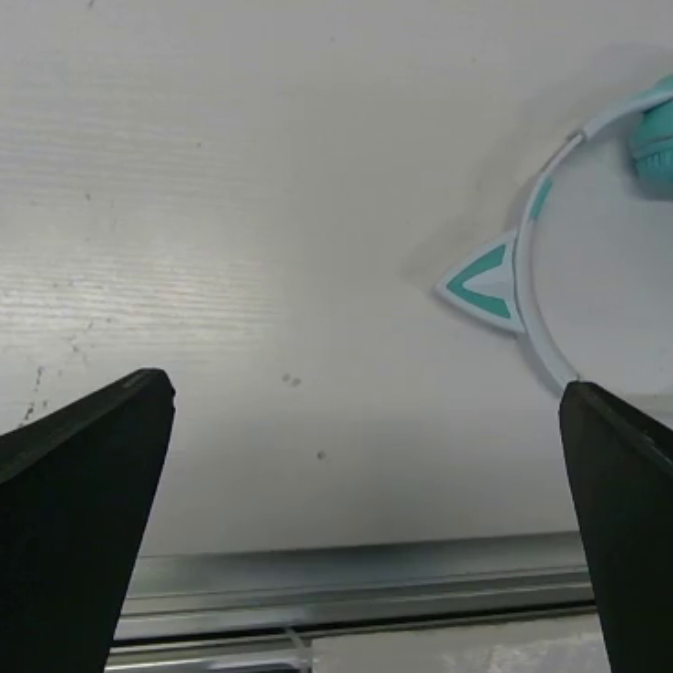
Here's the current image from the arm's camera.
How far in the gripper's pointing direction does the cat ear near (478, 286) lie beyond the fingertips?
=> 15.6 cm
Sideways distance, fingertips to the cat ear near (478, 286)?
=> 4.8 cm to the right
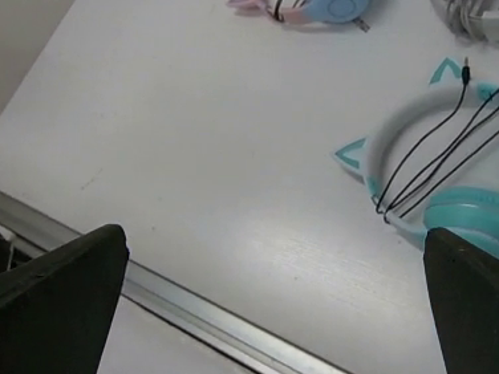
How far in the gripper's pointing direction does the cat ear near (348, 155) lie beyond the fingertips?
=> 30.0 cm
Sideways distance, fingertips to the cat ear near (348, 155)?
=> 6.4 cm to the right
